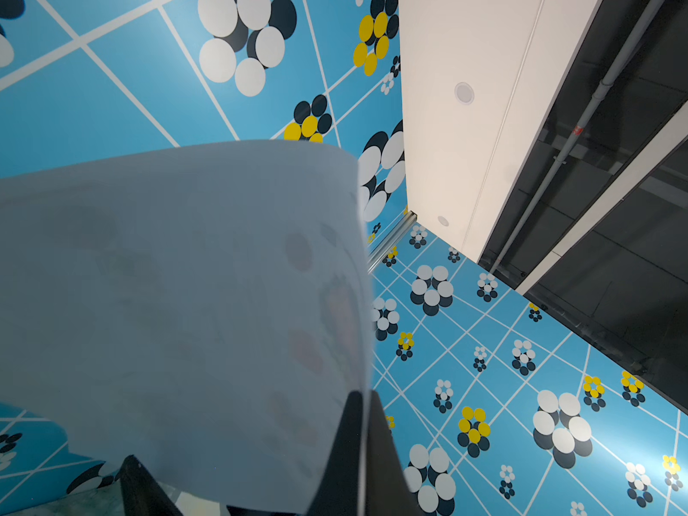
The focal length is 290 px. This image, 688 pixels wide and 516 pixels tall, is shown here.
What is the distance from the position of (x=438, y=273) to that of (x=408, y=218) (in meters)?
0.197

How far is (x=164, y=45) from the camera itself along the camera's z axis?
0.275 metres

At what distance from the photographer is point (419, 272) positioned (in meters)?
0.874

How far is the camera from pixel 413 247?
2.985 ft

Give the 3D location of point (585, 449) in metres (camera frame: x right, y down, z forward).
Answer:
(0.521, 0.388, 0.619)

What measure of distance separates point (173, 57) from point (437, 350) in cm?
77.4

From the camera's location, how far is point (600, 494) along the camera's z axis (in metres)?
0.588

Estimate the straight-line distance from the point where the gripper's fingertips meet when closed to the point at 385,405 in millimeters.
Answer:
746

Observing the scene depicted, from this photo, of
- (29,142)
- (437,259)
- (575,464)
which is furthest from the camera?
(437,259)

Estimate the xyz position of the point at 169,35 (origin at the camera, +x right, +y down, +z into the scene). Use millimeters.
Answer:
(-167, -199, 273)

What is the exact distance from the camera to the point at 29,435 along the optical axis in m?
0.427

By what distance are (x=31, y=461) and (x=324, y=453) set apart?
1.869ft

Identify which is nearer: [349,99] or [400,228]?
[349,99]

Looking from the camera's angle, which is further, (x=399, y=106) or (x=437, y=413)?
(x=437, y=413)

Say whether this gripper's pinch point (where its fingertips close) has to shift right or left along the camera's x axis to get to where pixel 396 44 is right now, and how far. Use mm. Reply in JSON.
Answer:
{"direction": "right", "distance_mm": 90}

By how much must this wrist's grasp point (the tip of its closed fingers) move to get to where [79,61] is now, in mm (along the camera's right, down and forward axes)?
(-225, -199, 145)

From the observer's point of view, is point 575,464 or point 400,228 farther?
point 400,228

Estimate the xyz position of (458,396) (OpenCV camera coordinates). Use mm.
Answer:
(288, 323, 725)

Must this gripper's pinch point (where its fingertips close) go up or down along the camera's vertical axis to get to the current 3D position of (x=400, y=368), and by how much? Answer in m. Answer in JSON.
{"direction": "down", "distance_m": 0.232}

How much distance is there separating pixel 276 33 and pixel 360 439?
0.408m

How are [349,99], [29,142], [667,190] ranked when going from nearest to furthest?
[29,142] < [349,99] < [667,190]

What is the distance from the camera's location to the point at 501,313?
76.5cm

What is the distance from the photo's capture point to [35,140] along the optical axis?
9.84 inches

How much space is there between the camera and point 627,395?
2.070ft

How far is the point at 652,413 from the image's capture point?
609 millimetres

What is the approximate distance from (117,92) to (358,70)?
1.106 feet

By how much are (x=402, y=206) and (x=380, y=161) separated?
0.264 m
